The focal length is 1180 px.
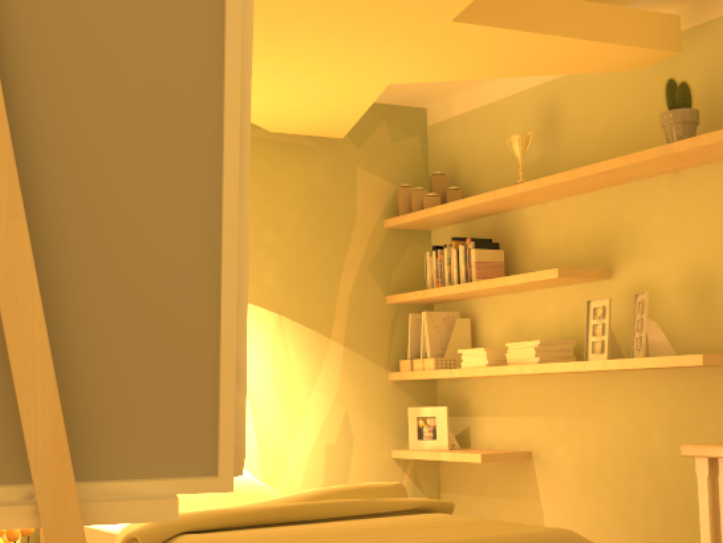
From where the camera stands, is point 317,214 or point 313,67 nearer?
point 313,67

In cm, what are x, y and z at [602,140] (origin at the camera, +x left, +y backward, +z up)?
(-106, -529, 58)

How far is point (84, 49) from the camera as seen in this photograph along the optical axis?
145 centimetres

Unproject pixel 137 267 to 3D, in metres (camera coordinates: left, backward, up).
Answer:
(0.29, -1.50, 0.01)

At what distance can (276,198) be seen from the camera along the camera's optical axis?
5895mm

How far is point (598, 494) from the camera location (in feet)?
17.2

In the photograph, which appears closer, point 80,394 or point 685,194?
point 80,394

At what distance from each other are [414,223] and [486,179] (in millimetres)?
429

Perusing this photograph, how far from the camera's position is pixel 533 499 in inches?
220

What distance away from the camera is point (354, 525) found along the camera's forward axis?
3925 millimetres

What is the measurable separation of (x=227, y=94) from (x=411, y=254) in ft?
15.8

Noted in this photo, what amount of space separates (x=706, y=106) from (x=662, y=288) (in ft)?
2.46

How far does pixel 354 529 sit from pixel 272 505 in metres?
0.34

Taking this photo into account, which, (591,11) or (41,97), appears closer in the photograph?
(41,97)

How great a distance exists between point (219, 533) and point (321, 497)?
72 centimetres

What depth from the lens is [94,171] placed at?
1472 mm

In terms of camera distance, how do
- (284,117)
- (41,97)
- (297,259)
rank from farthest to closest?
1. (297,259)
2. (284,117)
3. (41,97)

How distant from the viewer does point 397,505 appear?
4.24m

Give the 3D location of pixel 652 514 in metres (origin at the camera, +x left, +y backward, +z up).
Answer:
(-1.21, -4.96, -1.01)

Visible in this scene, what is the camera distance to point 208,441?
1.55 metres

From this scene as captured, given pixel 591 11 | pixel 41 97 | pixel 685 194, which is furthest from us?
pixel 685 194

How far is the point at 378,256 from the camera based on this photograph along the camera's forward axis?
618 cm

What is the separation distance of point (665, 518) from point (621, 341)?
0.76 metres
